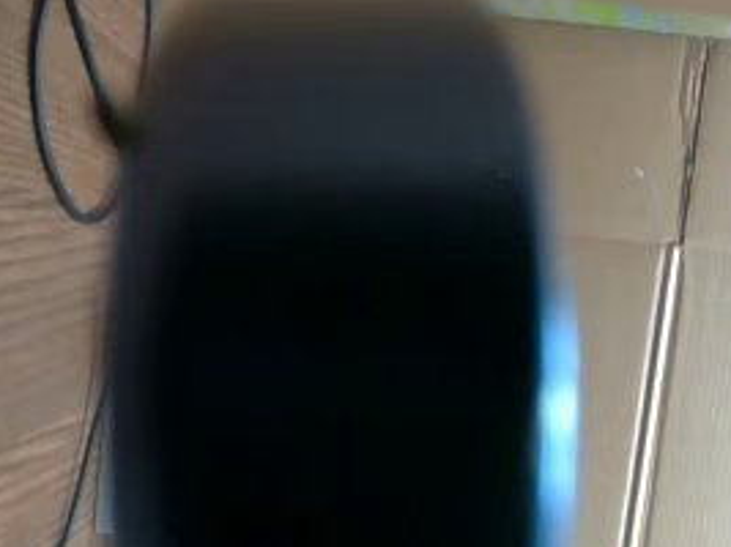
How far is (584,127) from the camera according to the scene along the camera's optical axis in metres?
0.94

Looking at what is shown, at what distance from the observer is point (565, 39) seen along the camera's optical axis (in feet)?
3.08

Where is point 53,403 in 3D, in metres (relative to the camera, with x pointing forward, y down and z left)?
(0.456, 0.067, 0.162)

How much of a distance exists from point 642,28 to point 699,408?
0.40m

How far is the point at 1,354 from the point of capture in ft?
1.29

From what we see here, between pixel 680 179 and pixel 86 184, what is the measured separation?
66.6 cm

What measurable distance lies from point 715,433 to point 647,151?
0.30 meters

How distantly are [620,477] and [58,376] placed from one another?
2.214 ft

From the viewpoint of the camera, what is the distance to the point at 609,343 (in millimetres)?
948

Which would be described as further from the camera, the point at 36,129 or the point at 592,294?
the point at 592,294

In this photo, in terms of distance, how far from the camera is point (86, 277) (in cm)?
48.5

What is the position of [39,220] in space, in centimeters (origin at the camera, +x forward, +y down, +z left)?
(41.8, -2.5, 15.5)

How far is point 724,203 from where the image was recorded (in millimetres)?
932

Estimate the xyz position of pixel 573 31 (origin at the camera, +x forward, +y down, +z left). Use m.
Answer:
(0.936, -0.252, -0.216)

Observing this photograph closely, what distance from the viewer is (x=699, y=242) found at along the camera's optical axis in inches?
36.83

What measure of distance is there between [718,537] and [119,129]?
766 mm

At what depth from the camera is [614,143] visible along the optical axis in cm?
93.9

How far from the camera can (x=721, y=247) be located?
934 millimetres

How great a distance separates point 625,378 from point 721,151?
0.838 feet
